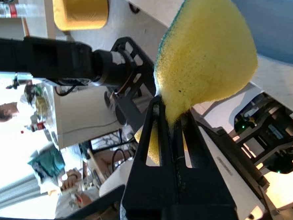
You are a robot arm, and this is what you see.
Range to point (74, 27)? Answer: around 6.9 feet
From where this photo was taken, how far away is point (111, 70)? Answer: around 1.6 feet
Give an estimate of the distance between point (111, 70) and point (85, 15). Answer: around 6.0 feet
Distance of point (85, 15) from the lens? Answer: around 6.7 feet
